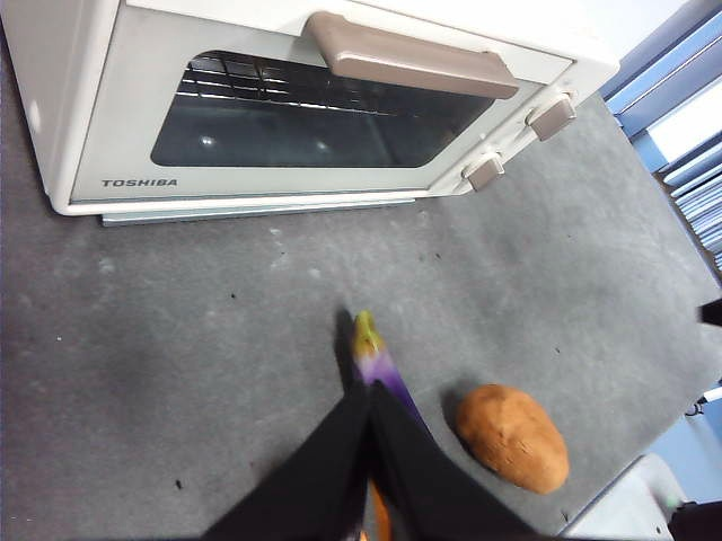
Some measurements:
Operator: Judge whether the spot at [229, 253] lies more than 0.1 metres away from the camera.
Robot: yep
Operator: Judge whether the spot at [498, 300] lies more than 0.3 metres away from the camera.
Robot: yep
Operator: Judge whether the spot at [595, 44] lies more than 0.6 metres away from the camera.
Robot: nope
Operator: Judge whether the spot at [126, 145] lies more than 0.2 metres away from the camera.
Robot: yep
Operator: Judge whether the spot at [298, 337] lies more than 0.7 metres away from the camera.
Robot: nope
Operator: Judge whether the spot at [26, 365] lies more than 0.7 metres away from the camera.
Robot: nope
